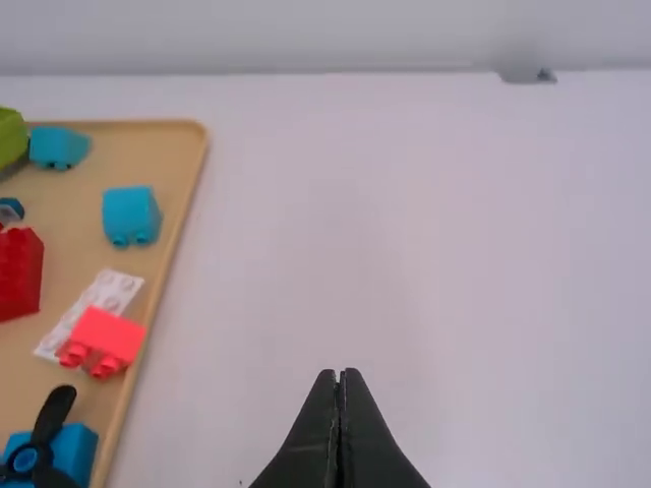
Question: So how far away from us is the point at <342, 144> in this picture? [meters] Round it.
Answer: ~0.38 m

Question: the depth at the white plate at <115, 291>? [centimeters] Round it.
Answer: ~25 cm

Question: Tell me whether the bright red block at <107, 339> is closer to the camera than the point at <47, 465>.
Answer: No

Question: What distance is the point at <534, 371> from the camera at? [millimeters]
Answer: ~228 mm

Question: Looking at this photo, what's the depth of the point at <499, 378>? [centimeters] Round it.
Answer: ~23 cm

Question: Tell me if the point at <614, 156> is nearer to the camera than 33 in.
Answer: Yes

